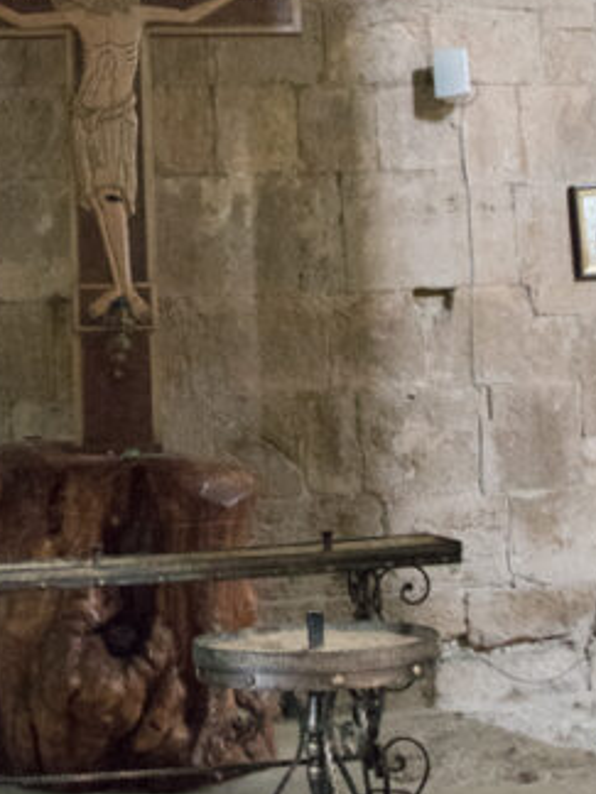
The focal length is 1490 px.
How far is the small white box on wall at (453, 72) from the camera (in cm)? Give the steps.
Opposite edges: (451, 47), (451, 104)
Real size ≈ 18.6 cm
Size in pixels = 104 − 47 = 57 px
Distance = focal length × real size ÷ size in pixels = 1490 × 18.6 ÷ 57 = 486.2 cm
